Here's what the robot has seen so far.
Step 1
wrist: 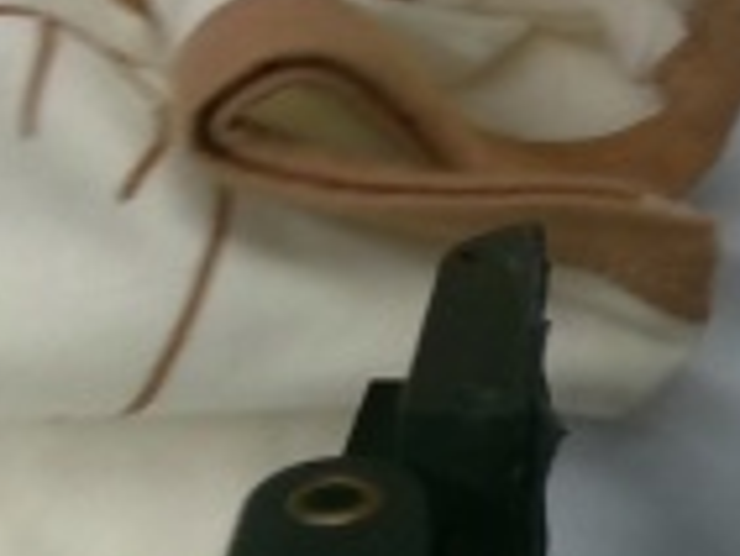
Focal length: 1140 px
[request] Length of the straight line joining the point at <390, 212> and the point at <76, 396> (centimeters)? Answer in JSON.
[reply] {"value_cm": 3.4}
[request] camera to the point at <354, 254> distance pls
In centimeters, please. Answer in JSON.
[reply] {"value_cm": 11.5}
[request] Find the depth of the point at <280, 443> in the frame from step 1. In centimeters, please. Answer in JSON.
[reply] {"value_cm": 11.1}
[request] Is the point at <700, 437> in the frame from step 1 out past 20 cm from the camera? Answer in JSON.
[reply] {"value": false}
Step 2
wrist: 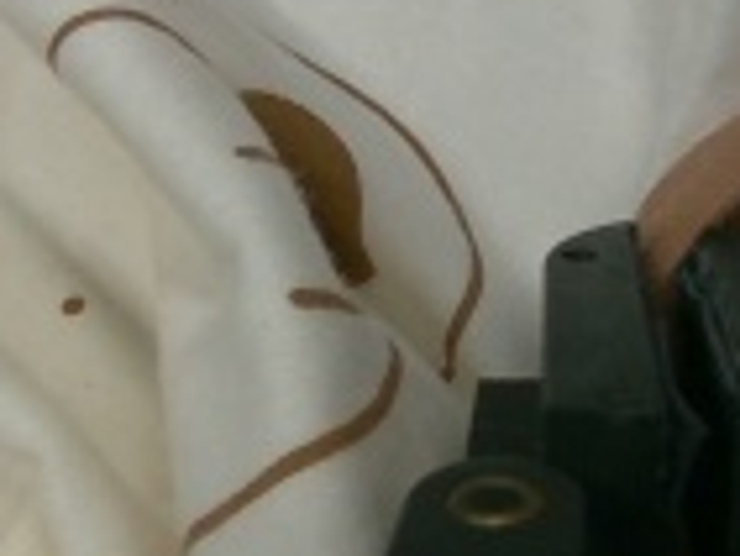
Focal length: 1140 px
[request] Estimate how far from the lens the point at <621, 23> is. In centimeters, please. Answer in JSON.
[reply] {"value_cm": 12.3}
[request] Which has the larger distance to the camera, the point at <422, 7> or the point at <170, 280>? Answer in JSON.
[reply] {"value": "point at <422, 7>"}
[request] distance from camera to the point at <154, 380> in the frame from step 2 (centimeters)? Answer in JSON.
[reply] {"value_cm": 11.2}
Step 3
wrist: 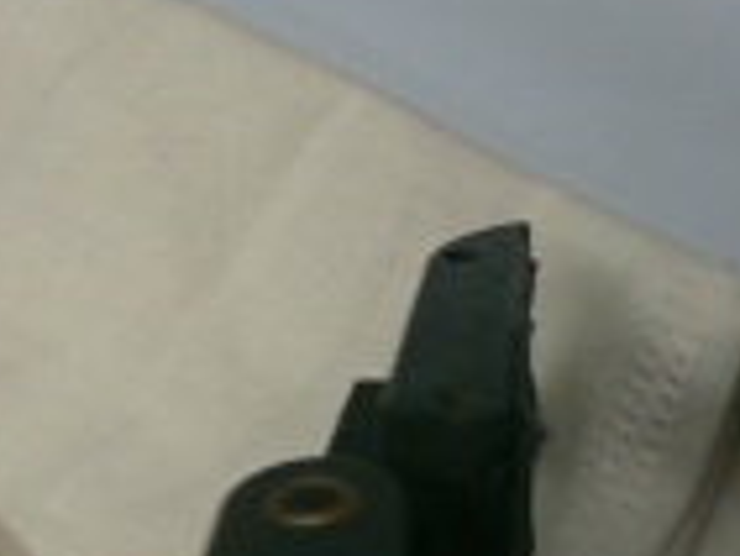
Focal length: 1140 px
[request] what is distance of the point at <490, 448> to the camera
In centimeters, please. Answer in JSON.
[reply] {"value_cm": 7.0}
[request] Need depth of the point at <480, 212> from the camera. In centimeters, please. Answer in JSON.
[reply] {"value_cm": 11.3}
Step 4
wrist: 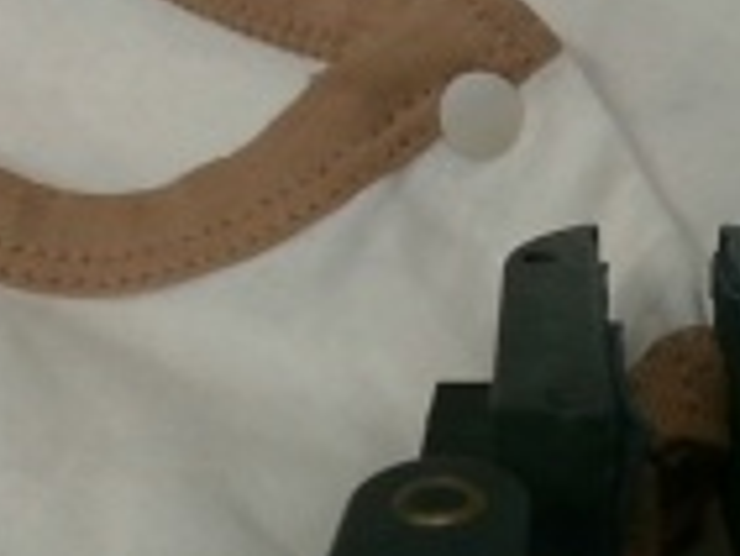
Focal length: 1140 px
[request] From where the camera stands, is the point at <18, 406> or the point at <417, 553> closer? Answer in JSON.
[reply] {"value": "point at <417, 553>"}
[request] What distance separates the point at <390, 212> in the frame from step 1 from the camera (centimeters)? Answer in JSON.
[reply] {"value_cm": 11.1}
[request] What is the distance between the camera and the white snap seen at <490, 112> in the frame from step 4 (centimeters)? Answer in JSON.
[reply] {"value_cm": 11.9}
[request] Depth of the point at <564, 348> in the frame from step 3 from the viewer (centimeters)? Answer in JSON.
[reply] {"value_cm": 9.8}
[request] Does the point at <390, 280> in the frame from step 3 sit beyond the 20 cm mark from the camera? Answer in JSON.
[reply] {"value": false}
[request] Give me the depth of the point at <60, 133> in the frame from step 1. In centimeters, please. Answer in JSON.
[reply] {"value_cm": 12.6}
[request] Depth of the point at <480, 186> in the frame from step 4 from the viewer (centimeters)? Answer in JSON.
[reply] {"value_cm": 11.4}
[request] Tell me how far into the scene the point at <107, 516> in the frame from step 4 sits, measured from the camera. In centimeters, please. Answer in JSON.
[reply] {"value_cm": 10.2}
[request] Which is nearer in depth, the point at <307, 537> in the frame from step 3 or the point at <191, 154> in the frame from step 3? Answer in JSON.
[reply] {"value": "point at <307, 537> in the frame from step 3"}
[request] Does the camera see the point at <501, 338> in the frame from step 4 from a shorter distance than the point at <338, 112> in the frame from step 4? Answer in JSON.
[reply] {"value": true}
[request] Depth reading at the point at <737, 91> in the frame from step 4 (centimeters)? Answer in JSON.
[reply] {"value_cm": 12.5}
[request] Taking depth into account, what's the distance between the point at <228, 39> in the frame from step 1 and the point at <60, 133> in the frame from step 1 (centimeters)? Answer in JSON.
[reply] {"value_cm": 2.4}
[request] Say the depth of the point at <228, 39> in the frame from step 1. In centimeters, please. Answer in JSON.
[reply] {"value_cm": 11.2}
